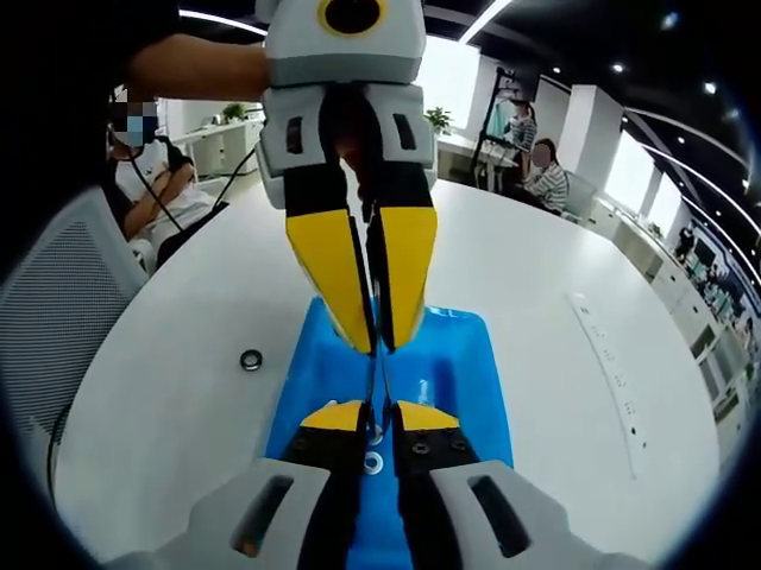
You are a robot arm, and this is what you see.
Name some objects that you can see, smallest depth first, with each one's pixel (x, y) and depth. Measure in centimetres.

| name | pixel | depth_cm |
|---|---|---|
| metal ring | [251, 360] | 17.4 |
| blue plastic tray | [450, 367] | 18.9 |
| gray mesh chair | [579, 201] | 165.6 |
| green potted plant | [232, 112] | 236.3 |
| green potted plant | [439, 118] | 236.6 |

